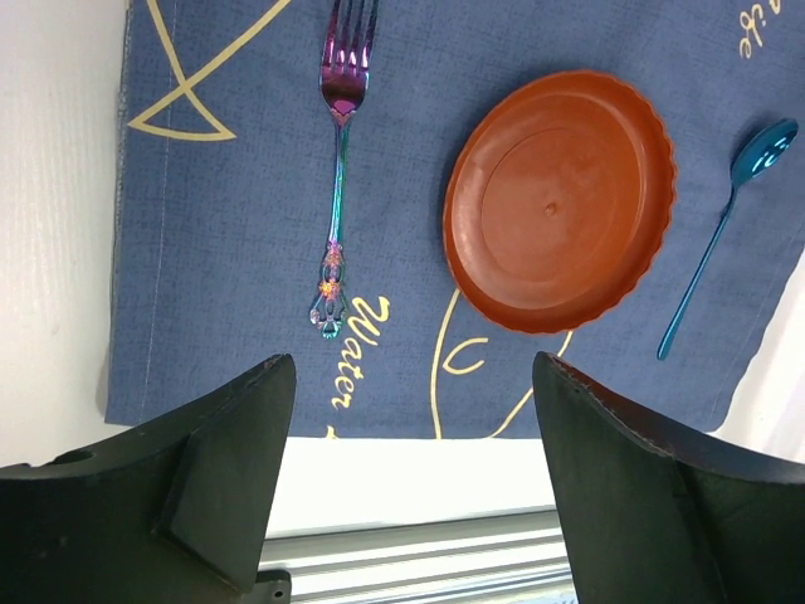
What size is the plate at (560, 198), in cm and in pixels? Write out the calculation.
True size ≈ 17.4 cm
Edge pixels: (498, 324), (619, 82)
Size in the image = sqrt((619 - 498)^2 + (324 - 82)^2) = 271 px
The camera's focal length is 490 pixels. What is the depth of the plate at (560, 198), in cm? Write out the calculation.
Distance = focal length * true size / size in the image = 490 * 17.4 / 271 = 31.5 cm
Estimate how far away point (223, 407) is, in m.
0.101
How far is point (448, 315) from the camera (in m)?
0.346
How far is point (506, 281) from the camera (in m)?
0.347
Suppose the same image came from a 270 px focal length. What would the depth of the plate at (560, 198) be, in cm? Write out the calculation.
Distance = focal length * true size / size in the image = 270 * 17.4 / 271 = 17.3 cm
